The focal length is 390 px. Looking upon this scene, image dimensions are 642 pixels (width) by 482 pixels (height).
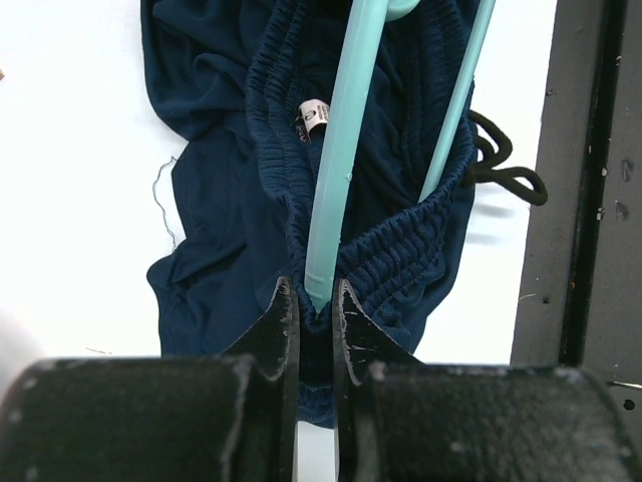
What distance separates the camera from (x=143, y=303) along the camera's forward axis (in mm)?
319

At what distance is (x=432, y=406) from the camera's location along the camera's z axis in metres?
0.03

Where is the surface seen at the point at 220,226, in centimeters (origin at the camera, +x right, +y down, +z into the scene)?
(-8.0, -1.4, 30.3)

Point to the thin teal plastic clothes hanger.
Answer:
(337, 171)

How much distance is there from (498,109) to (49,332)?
1.323 ft

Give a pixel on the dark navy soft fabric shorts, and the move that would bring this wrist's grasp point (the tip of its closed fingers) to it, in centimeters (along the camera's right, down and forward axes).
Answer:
(216, 211), offset (-8.2, -4.3, 15.5)

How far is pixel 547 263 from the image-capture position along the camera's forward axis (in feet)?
0.86

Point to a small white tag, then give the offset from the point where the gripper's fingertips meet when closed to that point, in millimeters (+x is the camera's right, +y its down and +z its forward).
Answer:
(314,113), offset (-5, -102, 103)

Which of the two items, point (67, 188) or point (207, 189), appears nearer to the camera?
point (207, 189)

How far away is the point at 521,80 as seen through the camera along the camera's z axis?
273 mm

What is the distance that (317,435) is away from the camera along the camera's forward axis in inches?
4.02

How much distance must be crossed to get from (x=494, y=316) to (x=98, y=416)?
268mm

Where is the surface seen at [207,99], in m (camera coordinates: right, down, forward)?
(-0.085, -0.105, 0.284)

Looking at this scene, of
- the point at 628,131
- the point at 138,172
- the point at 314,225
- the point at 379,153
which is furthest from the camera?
the point at 138,172

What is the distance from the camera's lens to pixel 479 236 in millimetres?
269

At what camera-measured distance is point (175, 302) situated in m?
0.30

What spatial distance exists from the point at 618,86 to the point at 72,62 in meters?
0.45

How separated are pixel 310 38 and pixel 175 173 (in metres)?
0.15

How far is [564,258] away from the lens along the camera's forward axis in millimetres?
260

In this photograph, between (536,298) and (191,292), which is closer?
(536,298)
